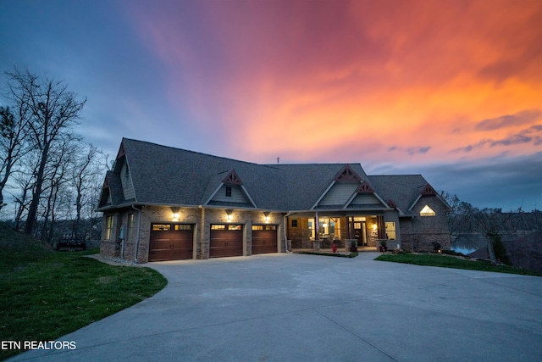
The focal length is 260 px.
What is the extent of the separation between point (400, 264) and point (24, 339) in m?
15.4

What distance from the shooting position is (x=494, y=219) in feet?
59.2

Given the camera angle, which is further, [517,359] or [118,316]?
[118,316]

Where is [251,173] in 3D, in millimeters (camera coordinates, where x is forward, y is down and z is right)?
(25000, -737, -1843)

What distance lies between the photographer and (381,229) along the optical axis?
885 inches

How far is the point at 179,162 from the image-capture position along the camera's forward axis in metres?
20.2

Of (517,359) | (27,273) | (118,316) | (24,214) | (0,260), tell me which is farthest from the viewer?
(24,214)

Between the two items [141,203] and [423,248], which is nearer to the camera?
[141,203]

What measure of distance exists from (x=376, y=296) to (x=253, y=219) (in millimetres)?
14509

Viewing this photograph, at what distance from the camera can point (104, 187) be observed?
803 inches

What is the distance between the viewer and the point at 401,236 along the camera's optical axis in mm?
25750

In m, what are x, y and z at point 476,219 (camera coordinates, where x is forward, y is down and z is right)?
(19.59, 2.89, 15.57)

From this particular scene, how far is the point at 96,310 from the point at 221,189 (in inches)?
530

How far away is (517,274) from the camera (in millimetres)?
11938

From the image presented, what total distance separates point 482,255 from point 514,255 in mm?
3336

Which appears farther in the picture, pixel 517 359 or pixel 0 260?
pixel 0 260

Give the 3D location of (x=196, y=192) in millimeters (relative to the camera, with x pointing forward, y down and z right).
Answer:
(18672, 857, -5416)

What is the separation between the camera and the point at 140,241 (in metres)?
15.8

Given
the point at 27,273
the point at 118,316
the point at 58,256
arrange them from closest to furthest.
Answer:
the point at 118,316
the point at 27,273
the point at 58,256

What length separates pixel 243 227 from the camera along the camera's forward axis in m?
20.4

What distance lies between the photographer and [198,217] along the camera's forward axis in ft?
59.8

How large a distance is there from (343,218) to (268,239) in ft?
24.2

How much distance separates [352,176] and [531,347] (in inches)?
761
